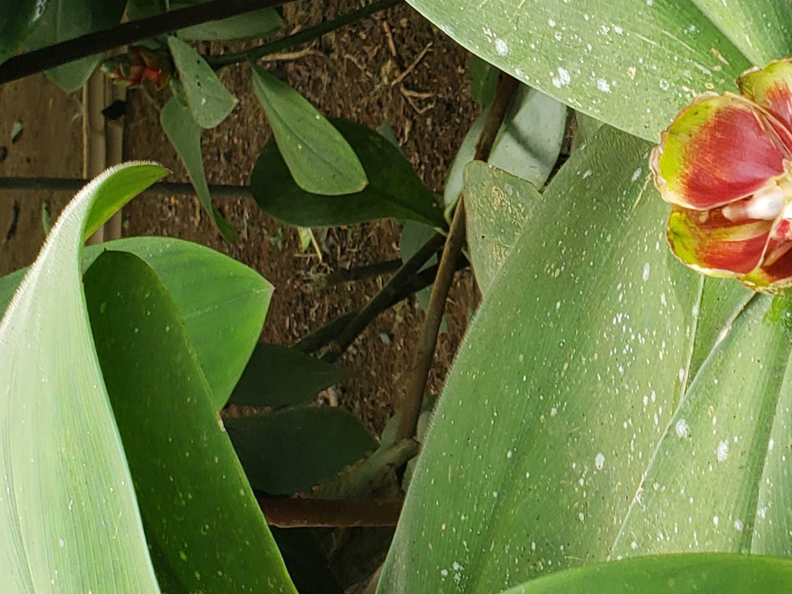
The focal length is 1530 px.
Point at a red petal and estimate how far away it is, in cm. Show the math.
Pixel: (720, 152)
Opposite edges: (654, 178), (785, 128)
Span in pixels = √((785 − 654)² + (178 − 128)²) = 140 px
True span ≈ 3.4 cm
Depth = focal length × true span ÷ span in pixels = 1530 × 3.4 ÷ 140 = 37.2 cm
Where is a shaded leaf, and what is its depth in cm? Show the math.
Pixel: (308, 140)
Opposite edges: (250, 68), (349, 192)
Span in pixels = √((349 − 250)² + (192 − 68)²) = 159 px
True span ≈ 8.9 cm
Depth = focal length × true span ÷ span in pixels = 1530 × 8.9 ÷ 159 = 85.6 cm
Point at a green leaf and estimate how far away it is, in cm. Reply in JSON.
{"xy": [203, 522], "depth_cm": 45.1}
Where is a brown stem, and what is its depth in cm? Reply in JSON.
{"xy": [122, 37], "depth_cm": 78.5}
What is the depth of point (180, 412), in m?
0.446
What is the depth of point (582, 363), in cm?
44.6
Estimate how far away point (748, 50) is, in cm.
38.7
